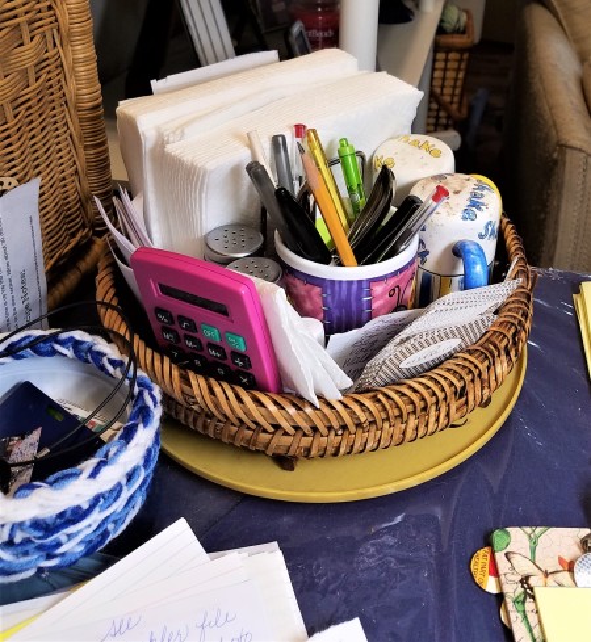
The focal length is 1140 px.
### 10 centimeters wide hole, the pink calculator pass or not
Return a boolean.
True

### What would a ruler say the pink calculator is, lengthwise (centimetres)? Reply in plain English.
around 12.0 centimeters

